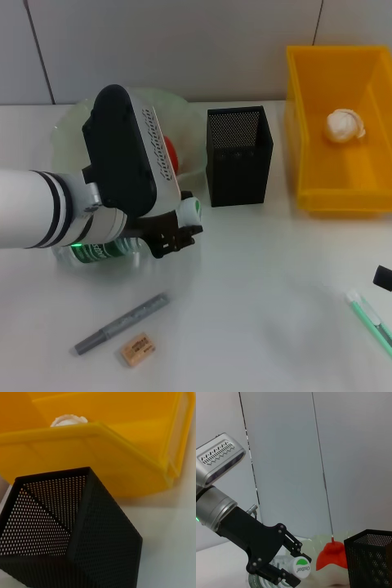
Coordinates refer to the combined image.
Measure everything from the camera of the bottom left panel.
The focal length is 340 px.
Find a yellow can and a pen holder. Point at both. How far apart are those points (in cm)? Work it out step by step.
Yellow can: at (97, 428), depth ≈ 26.4 cm
Pen holder: at (63, 535), depth ≈ 32.8 cm
Difference in the image plane ≈ 9.9 cm
Depth difference = 32.8 - 26.4 = 6.4 cm
Straight-line distance = √(difference in the image plane² + depth difference²) = √(9.9² + 6.4²) = 11.8 cm
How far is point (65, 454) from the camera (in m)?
0.315
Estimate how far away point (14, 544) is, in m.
0.269
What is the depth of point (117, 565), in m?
0.268
